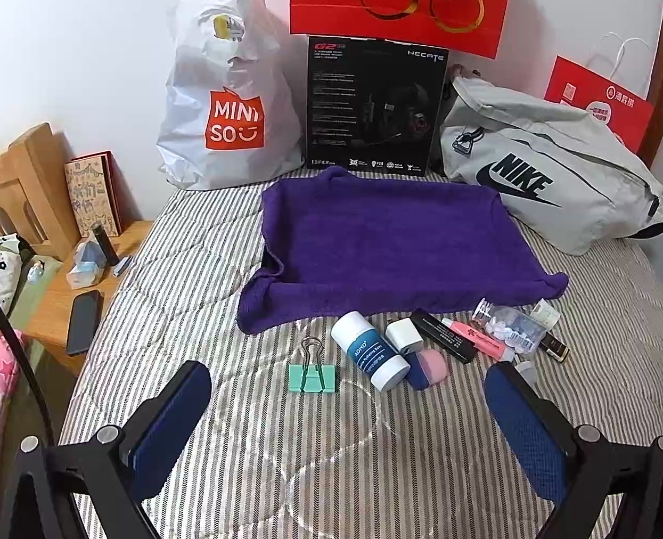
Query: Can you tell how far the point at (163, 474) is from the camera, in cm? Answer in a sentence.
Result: The z-distance from the camera to the point at (163, 474) is 7 centimetres.
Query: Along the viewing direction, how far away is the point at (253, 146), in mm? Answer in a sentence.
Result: The point at (253, 146) appears at a camera distance of 443 millimetres.
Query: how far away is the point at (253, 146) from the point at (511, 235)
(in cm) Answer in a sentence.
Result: distance from the point at (511, 235) to the point at (253, 146) is roughly 39 centimetres
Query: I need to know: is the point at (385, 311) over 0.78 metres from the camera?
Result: no
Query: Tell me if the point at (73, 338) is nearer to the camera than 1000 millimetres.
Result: yes
